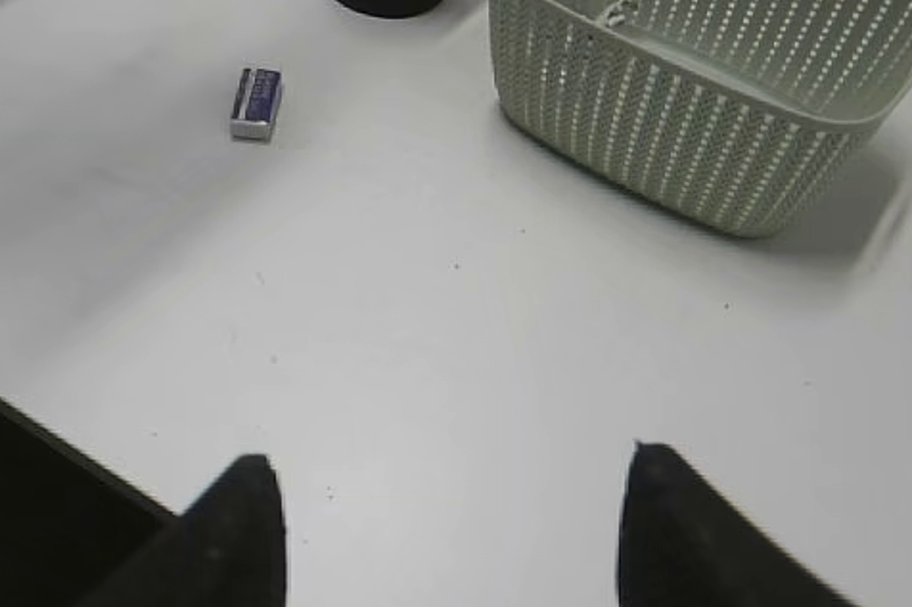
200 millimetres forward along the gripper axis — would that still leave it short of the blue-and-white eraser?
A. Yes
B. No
A
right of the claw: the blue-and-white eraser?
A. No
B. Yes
A
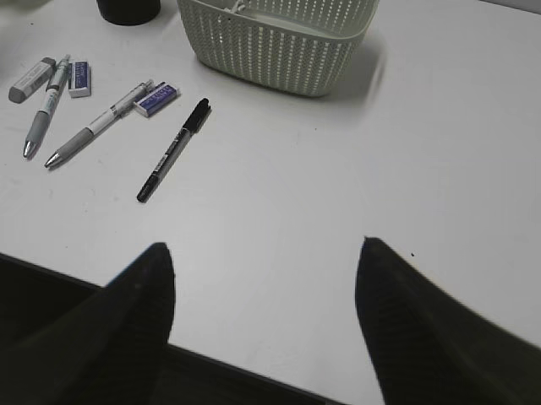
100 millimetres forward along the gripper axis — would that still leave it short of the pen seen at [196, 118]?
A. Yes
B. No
A
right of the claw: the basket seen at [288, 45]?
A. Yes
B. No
A
